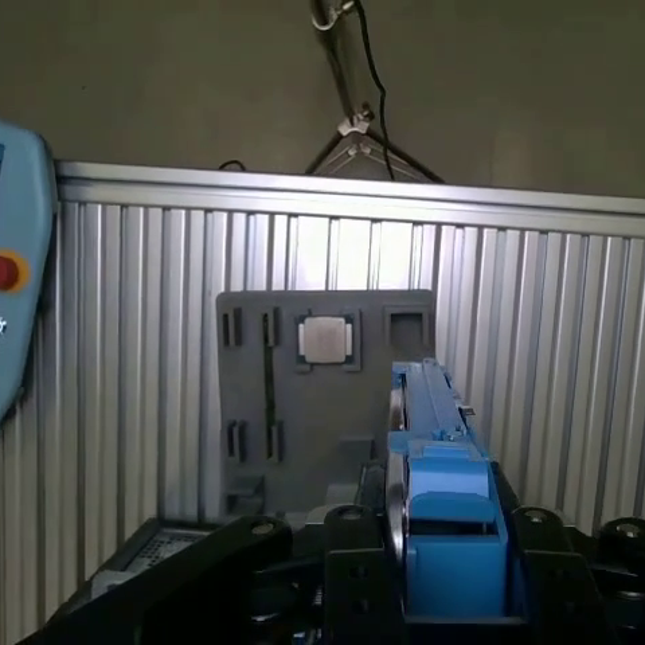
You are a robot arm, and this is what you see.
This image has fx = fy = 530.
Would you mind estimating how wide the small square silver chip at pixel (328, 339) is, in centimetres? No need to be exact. about 5 cm
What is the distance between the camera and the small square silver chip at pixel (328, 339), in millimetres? about 491 mm
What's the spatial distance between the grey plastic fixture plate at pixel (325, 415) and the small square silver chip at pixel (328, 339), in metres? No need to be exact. about 0.08 m
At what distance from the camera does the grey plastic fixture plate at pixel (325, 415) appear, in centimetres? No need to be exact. about 51 cm
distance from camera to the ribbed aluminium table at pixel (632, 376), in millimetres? about 518 mm
